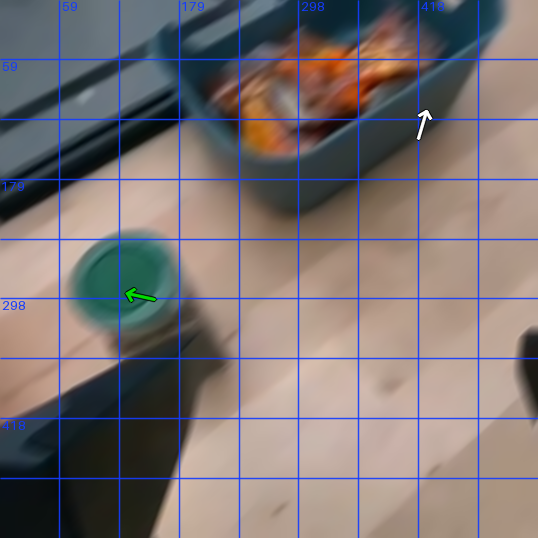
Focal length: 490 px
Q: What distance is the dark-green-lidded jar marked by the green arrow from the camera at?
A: 197 millimetres
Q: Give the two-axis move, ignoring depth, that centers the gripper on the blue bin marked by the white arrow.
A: right by 69 millimetres, up by 47 millimetres
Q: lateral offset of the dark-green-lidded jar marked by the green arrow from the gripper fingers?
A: left by 84 millimetres
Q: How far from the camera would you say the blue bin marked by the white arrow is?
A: 327 millimetres
